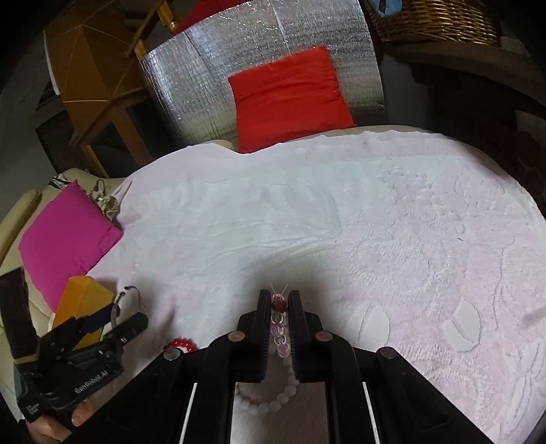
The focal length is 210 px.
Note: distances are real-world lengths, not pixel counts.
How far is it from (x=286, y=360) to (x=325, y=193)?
0.757 ft

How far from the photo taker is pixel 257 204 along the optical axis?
33.4 cm

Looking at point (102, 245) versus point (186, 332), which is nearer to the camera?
point (186, 332)

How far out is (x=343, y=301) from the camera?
0.180 m

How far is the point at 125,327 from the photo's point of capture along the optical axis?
0.462 feet

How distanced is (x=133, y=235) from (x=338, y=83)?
0.805m

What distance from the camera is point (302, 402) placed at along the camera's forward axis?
0.425ft

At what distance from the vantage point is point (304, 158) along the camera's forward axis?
405 millimetres

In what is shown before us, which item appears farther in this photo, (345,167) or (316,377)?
(345,167)

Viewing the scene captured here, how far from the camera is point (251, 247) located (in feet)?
0.870

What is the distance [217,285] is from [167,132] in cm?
101.2

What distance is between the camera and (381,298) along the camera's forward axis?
0.170 metres

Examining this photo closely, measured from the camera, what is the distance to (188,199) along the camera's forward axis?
453 mm

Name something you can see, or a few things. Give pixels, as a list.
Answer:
- pale bead bracelet [279, 333]

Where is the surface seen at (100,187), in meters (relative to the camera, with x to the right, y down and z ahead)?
(-0.763, -0.233, 0.652)

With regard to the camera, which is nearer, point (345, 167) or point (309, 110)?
point (345, 167)

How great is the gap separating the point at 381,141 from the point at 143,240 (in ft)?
1.869

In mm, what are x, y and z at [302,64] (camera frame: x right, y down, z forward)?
(94, -636, 554)
